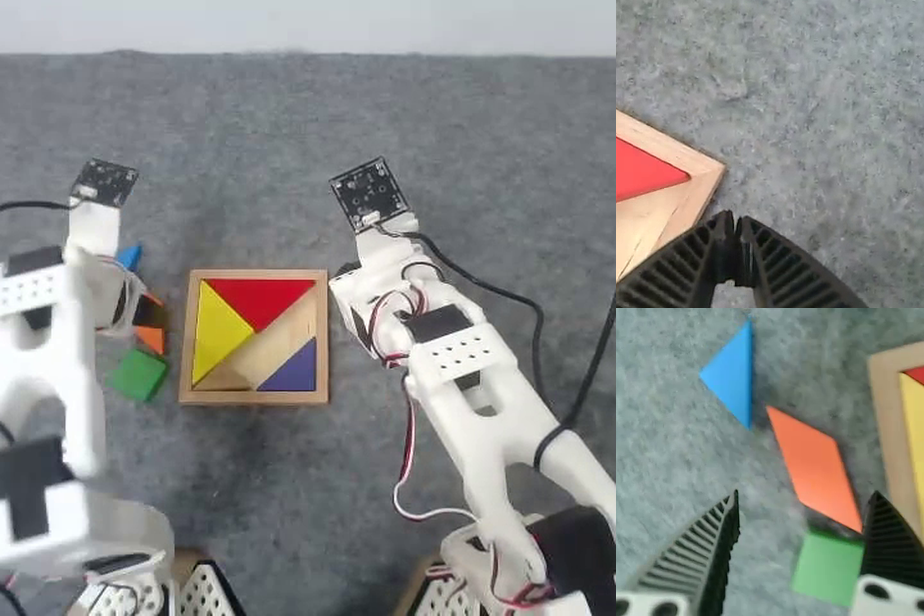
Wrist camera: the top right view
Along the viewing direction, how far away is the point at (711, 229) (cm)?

Close to 12.4 cm.

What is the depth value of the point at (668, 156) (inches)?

7.3 in or so.

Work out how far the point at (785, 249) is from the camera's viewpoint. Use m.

Approximately 0.114 m.

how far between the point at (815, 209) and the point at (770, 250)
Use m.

Somewhere around 0.077 m.

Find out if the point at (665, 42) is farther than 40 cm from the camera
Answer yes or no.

no

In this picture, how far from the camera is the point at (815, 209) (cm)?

Approximately 19.1 cm.

